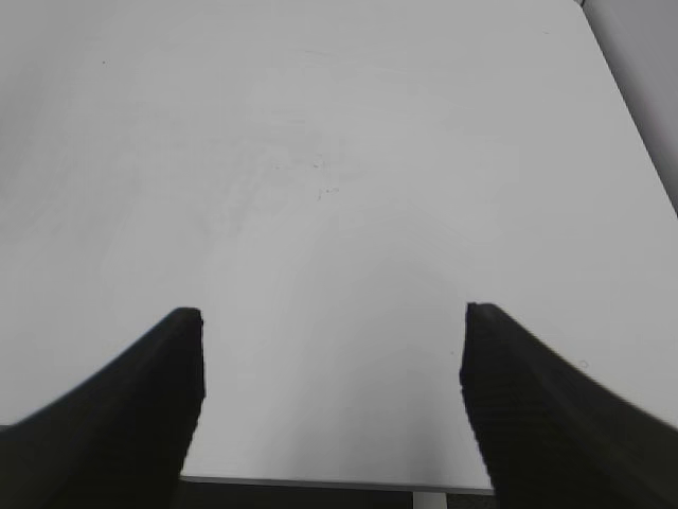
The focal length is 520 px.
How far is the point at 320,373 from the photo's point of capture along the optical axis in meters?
0.366

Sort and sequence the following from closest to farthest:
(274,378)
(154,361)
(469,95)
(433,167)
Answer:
1. (154,361)
2. (274,378)
3. (433,167)
4. (469,95)

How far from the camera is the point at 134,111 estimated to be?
20.44 inches

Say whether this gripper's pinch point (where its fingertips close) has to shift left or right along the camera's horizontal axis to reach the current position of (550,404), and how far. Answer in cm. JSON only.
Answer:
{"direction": "right", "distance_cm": 3.3}

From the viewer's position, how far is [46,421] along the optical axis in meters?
0.074

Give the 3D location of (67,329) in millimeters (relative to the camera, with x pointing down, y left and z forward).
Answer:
(68, 199, 380)

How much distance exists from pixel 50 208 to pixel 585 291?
44.6 cm

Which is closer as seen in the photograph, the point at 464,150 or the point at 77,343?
the point at 77,343

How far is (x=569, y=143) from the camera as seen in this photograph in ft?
1.676

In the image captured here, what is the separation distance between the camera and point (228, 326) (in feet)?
1.264

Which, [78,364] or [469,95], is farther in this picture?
[469,95]

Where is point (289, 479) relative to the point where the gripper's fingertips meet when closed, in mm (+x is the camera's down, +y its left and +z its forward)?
(127, 31, 205)

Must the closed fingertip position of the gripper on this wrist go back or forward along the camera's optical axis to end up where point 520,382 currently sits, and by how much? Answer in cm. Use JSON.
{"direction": "back", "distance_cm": 3.0}

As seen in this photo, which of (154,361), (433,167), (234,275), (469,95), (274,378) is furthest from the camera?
(469,95)

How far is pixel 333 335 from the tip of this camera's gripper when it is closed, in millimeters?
266

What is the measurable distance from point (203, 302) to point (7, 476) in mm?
342

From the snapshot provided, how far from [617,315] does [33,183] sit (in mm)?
496

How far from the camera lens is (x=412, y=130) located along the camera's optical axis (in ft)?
1.692

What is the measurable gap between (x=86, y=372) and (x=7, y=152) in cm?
24.6

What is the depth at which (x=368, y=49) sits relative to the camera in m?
0.593

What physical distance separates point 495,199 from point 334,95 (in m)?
0.200

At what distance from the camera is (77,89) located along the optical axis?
536mm

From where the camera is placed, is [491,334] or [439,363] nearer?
[491,334]

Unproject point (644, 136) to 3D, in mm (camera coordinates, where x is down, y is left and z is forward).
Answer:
(-101, -311, 537)

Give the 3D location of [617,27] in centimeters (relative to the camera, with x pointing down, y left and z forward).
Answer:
(-24.6, -32.6, 62.0)

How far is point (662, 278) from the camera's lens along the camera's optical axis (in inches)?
16.60

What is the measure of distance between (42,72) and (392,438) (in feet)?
1.658
